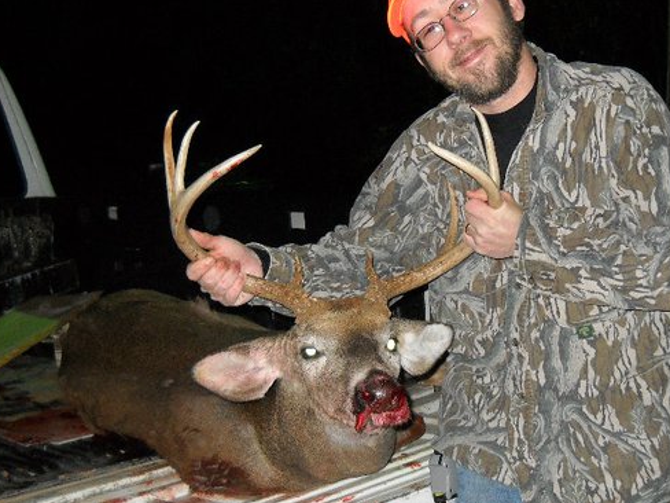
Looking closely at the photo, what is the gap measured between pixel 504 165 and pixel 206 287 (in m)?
1.01

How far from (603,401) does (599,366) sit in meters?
0.09

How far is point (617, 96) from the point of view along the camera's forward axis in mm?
2622

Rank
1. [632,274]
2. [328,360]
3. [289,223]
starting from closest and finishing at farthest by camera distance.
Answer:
[632,274] < [328,360] < [289,223]

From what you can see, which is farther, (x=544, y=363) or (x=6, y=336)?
(x=6, y=336)

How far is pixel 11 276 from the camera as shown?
201 inches

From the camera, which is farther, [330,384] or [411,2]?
[330,384]

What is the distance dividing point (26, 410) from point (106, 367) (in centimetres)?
36

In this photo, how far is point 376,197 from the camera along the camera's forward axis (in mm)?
3230

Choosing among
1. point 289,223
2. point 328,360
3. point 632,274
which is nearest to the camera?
point 632,274

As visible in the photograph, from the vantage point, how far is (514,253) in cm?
264

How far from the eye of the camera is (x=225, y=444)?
146 inches

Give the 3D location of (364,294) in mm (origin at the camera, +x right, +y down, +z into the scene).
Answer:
(99, 144, 3559)

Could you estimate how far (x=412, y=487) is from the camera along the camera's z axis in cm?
319

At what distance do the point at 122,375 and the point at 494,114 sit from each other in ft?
6.87

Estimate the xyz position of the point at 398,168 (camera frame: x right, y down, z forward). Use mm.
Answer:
(190, -247, 3167)

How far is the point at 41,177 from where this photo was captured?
5.55 m

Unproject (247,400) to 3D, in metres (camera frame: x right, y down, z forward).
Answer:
(-0.31, 0.52, 3.78)

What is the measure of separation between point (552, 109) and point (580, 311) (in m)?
0.52

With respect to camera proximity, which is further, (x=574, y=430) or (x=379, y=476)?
(x=379, y=476)

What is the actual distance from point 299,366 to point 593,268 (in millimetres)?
1444

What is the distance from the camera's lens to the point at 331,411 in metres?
3.61

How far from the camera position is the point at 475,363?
2869 mm
